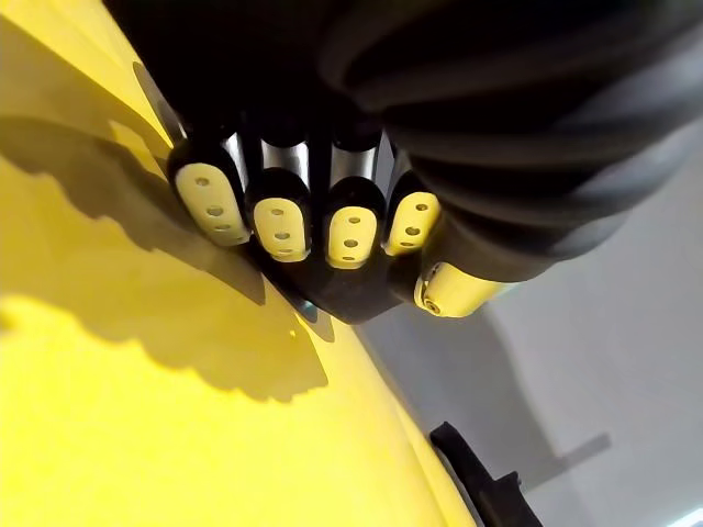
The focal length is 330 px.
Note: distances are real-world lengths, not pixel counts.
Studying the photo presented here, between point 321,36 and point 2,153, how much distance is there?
0.195 ft

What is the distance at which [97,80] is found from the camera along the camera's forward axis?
100 millimetres

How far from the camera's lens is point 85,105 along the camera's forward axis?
8.5cm

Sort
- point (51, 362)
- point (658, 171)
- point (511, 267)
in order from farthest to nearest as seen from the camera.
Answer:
point (511, 267) → point (658, 171) → point (51, 362)

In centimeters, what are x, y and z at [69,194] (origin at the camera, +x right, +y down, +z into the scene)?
(-4.2, -1.1, 4.8)

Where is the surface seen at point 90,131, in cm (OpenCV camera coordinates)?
(-4.9, -2.6, 6.0)

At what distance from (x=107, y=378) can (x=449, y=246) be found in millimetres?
73

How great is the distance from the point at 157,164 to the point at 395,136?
50mm

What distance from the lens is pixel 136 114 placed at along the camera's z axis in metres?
0.081

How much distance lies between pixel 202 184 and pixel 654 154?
7.7cm

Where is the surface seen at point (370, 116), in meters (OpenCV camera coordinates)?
(0.002, -0.029, 0.061)

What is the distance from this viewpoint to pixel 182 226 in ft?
0.214

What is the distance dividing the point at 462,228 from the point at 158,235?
0.196 ft

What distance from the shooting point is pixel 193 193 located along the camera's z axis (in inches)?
2.51

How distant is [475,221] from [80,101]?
0.103 meters

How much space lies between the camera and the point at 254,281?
0.082 m

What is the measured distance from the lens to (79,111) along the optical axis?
3.21 inches

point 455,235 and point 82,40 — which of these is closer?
point 455,235

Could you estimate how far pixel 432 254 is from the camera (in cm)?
9.5

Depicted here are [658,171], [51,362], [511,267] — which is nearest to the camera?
[51,362]

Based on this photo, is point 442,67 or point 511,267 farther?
point 511,267

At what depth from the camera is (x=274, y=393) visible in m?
0.060
